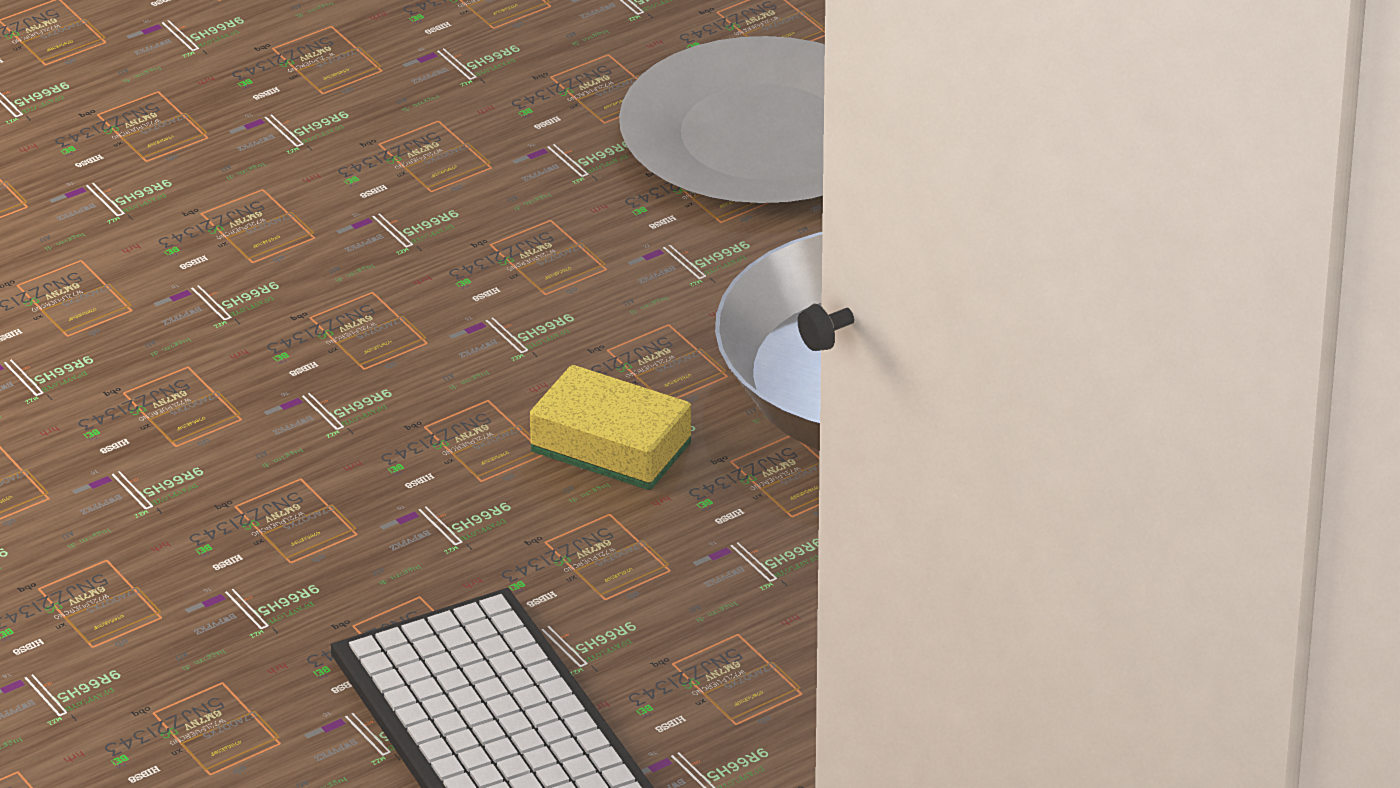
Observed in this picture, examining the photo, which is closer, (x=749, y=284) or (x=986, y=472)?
(x=986, y=472)

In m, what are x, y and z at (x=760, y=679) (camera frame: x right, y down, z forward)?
(0.040, 0.189, 3.631)

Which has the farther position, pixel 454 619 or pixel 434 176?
pixel 434 176

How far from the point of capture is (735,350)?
3.870m

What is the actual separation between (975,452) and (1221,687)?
0.231 m

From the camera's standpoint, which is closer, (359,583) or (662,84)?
(359,583)

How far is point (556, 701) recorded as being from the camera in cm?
358.9

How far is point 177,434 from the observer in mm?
3839

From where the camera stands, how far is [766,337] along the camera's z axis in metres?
3.918

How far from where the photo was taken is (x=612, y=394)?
3814 mm

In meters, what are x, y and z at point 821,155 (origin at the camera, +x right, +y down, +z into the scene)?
(0.091, -0.178, 4.093)

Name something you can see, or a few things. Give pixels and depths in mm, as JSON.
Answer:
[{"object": "sponge", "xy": [610, 427], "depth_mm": 3785}]

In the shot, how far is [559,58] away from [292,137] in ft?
0.734

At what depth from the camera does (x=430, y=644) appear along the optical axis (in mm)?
3634

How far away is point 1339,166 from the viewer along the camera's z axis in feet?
8.681

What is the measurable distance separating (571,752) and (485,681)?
3.58 inches

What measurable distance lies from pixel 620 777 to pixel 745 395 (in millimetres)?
428

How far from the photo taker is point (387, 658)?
11.903ft
